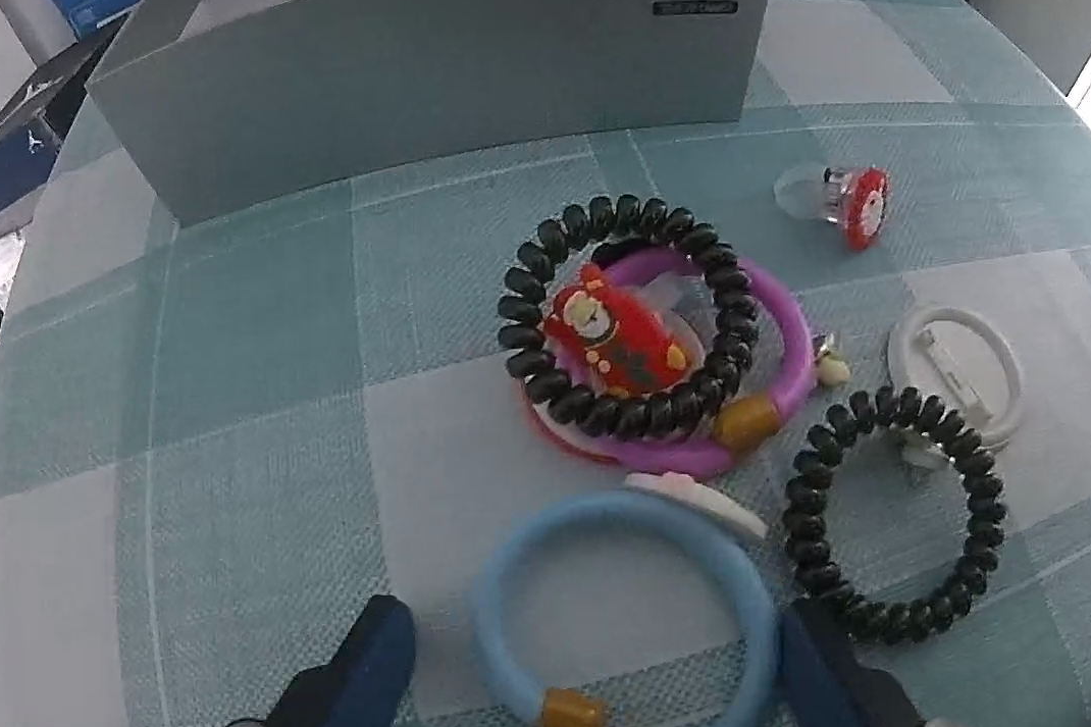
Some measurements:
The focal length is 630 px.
Question: The red figure charm at <614, 342> — depth?
Answer: 115 millimeters

Question: How long is the red figure charm at <614, 342> physically?
Answer: 26 millimeters

Question: Based on this photo, what's the distance between the checked tablecloth at <237, 372> and the grey phone box at <430, 66>?
Answer: 92 millimeters

Question: Where along the depth axis is the grey phone box at <430, 66>, counting from the camera?
Answer: 134 millimeters

